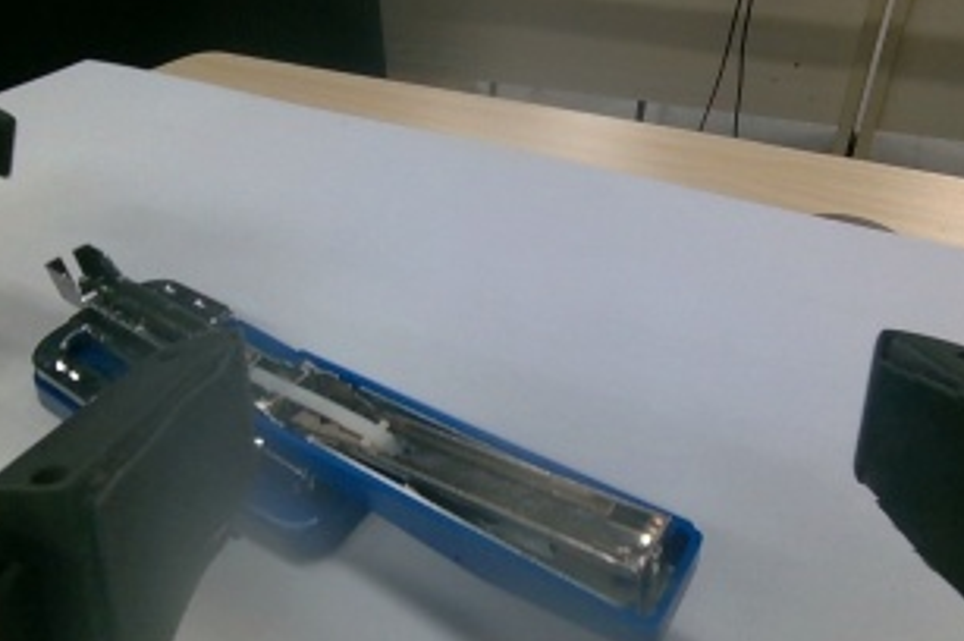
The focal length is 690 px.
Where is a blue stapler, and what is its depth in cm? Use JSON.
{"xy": [582, 548], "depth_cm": 12.7}
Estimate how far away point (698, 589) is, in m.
0.157
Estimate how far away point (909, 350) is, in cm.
8.6
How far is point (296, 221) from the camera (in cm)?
30.6
